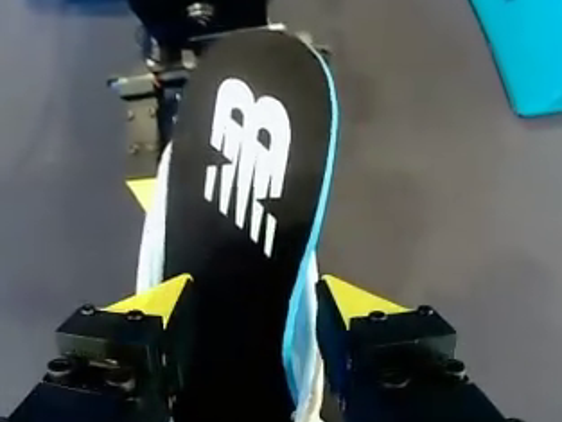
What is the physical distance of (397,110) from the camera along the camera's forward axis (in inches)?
10.53

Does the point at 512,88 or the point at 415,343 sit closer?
the point at 415,343

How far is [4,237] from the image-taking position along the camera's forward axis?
0.838 feet

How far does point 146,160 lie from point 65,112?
0.437 feet

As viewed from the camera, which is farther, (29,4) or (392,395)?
(29,4)

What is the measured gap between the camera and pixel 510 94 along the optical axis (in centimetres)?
26.5

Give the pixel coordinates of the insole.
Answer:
(245, 185)

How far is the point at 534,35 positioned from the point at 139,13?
0.270m

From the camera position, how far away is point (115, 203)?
259 mm

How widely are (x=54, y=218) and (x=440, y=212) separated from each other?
0.288 m

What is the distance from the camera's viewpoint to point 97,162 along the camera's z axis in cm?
26.4

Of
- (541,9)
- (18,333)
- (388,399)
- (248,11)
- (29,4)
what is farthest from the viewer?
(29,4)

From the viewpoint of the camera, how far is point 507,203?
25.4cm

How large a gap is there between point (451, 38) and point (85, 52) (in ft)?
1.061

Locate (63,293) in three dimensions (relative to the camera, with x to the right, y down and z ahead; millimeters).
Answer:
(-161, 69, 249)

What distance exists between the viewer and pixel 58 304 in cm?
24.8

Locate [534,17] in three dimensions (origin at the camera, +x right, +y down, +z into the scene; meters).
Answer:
(0.191, -0.130, 0.206)

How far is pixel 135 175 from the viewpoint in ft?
0.667
